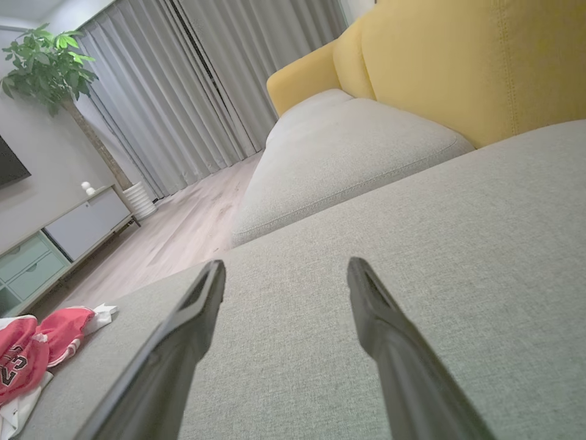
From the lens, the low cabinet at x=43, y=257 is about 197.9 centimetres away.
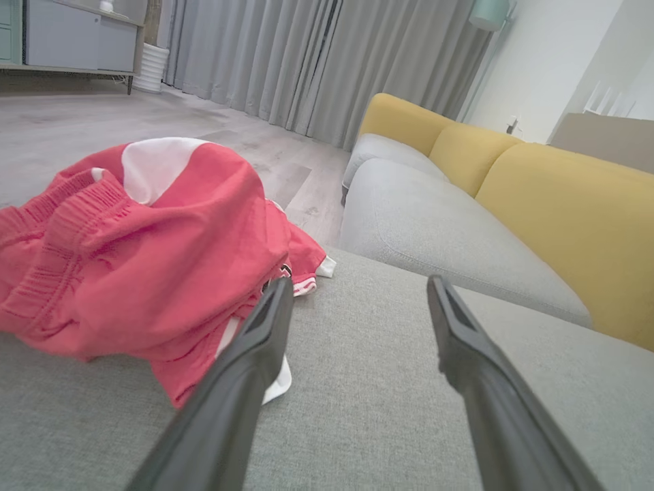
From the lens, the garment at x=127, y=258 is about 16.8 centimetres away.
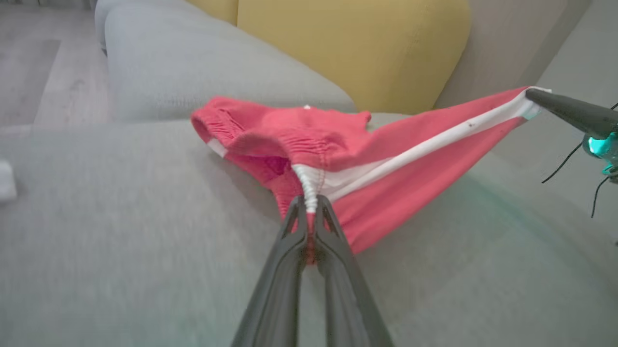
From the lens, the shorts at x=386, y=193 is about 14.8 centimetres away.
